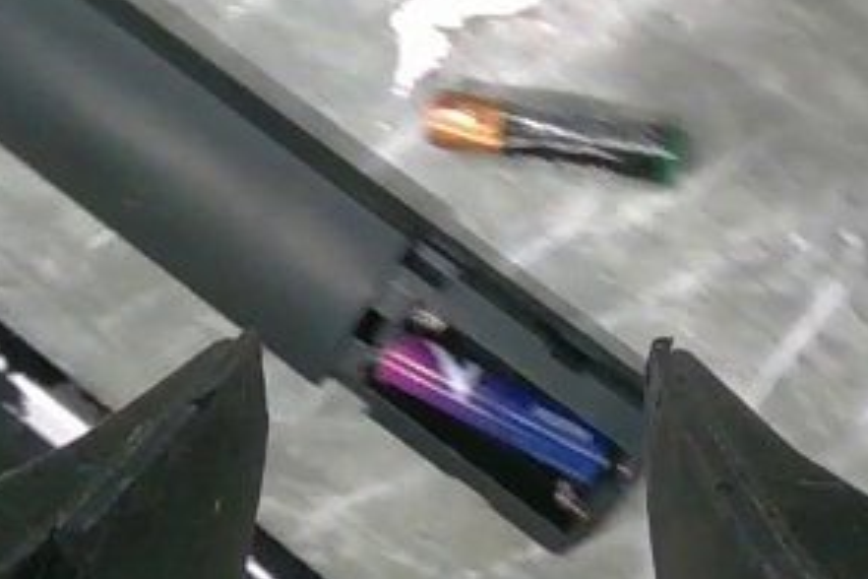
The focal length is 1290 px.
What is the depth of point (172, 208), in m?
0.233
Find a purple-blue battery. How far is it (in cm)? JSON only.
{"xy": [479, 397], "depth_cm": 22.7}
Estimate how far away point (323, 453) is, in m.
0.257
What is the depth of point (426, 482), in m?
0.250
